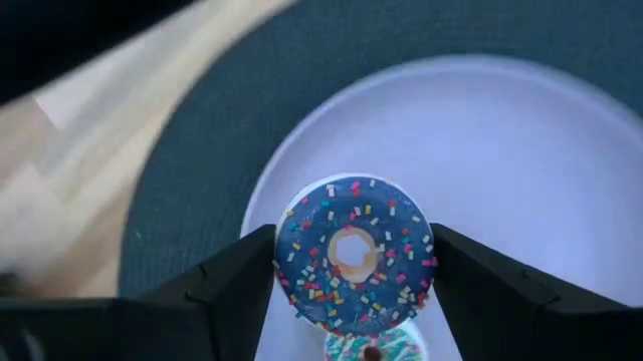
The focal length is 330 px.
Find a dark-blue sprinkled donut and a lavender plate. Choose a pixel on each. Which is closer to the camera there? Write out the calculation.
Dark-blue sprinkled donut: at (353, 255), depth: about 9.6 cm
Lavender plate: at (522, 150), depth: about 15.9 cm
Comparison: 9.6 < 15.9
Answer: dark-blue sprinkled donut
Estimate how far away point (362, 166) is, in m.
0.17
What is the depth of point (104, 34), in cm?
21.1
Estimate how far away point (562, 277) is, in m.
0.16
